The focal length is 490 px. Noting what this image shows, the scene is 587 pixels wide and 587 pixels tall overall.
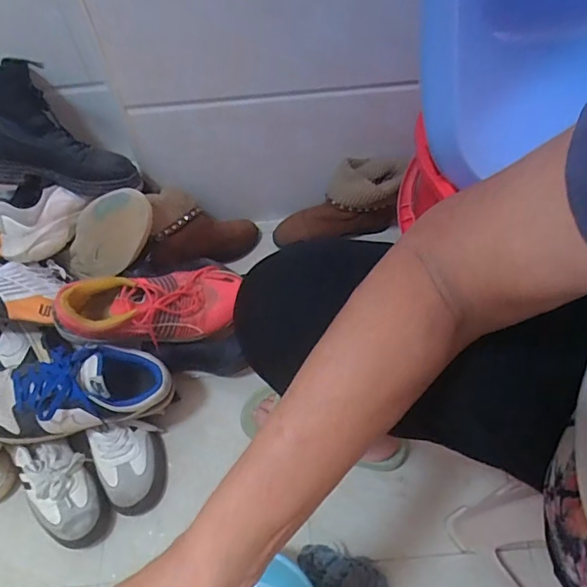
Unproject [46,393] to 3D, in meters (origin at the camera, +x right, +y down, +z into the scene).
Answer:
(-0.328, 0.132, 0.647)

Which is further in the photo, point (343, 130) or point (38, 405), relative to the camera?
point (343, 130)

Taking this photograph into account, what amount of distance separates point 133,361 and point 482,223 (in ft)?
1.855

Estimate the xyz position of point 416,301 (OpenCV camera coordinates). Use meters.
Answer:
(0.071, 0.005, 0.287)

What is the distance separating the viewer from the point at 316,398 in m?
0.265

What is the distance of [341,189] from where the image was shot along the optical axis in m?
0.883

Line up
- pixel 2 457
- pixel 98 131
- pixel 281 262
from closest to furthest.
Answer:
pixel 281 262, pixel 2 457, pixel 98 131

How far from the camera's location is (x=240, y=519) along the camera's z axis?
0.231m

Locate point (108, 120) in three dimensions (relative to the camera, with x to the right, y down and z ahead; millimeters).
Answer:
(-325, -302, 863)

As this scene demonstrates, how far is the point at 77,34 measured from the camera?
2.368ft

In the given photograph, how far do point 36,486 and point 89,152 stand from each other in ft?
1.709

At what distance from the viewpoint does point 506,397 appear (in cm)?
39.5

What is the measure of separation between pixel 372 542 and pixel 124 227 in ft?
1.969

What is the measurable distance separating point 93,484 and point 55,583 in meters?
0.142

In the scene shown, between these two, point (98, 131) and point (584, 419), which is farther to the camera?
point (98, 131)

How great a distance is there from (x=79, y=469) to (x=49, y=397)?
0.133 metres

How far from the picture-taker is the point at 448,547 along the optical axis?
2.263ft

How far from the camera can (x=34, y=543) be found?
698 millimetres

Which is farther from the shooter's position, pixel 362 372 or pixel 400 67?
pixel 400 67

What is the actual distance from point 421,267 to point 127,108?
2.169 ft

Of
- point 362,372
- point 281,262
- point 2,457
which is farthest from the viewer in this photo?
point 2,457

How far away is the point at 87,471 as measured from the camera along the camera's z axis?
715 mm

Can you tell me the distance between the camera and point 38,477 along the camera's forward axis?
0.687 m
